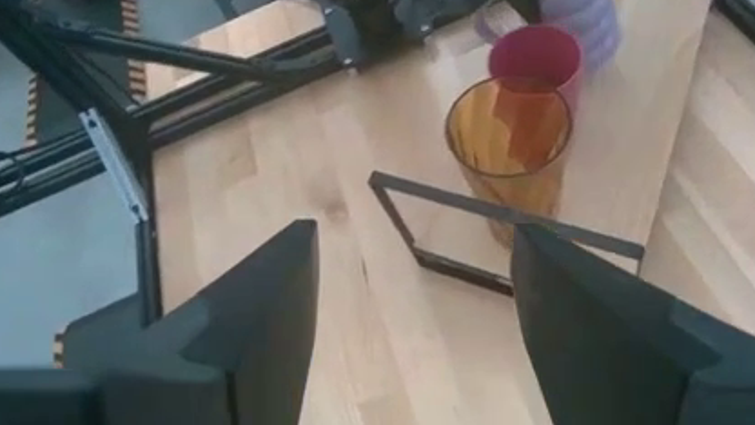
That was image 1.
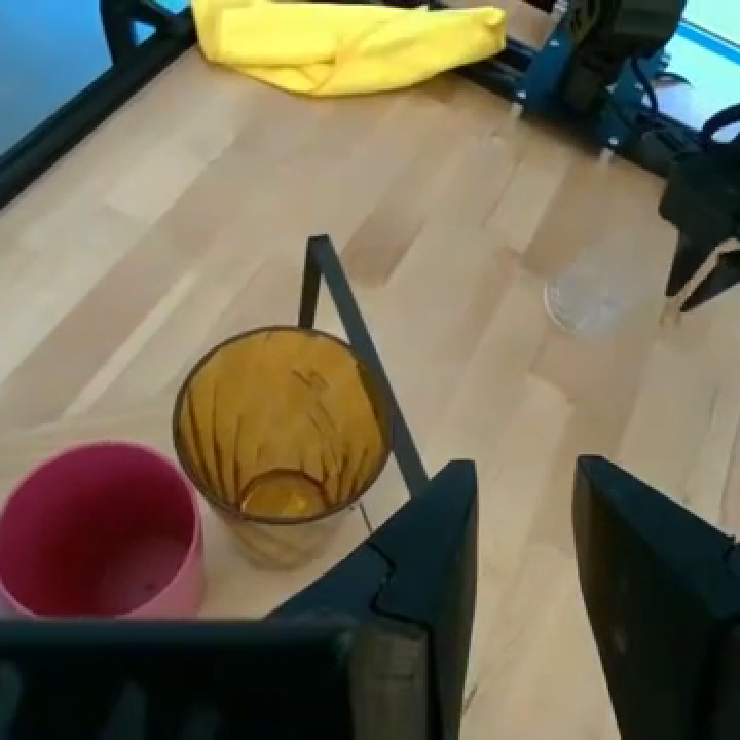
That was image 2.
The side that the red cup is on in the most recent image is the left.
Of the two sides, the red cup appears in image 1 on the right.
